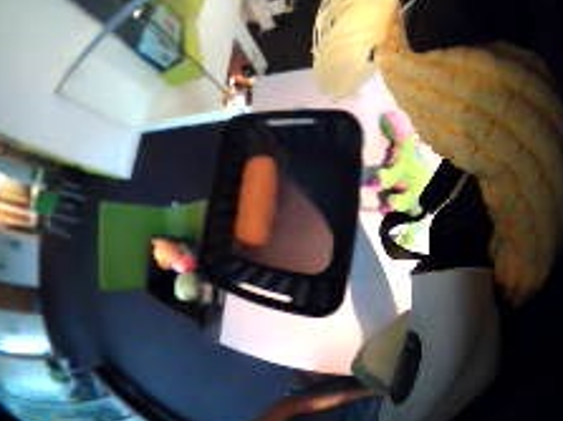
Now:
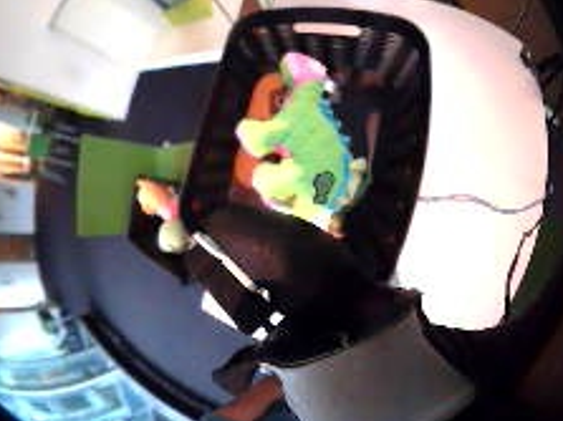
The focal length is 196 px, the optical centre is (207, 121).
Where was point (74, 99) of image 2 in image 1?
[80, 159]
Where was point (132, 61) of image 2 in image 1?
[133, 123]
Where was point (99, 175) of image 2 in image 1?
[117, 236]
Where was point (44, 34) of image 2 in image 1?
[49, 99]
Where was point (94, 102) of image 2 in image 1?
[99, 162]
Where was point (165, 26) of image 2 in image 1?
[162, 88]
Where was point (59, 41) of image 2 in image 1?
[64, 106]
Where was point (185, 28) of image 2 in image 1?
[181, 89]
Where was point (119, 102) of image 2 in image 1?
[123, 162]
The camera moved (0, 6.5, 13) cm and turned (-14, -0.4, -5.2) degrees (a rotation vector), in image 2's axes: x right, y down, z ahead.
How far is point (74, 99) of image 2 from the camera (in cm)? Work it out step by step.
Same point in image 1: (80, 159)
Lens distortion: too large to triangulate
Depth ≈ 152.7 cm
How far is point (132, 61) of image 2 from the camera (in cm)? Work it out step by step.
Same point in image 1: (133, 123)
Lens distortion: small
Corrected for the turn = (133, 123) rotated by (14, 0.4, 5.2) degrees = (135, 67)
Shift in y = 67 − 61 = 6 px, too small to triangulate
Depth ≈ 190.1 cm
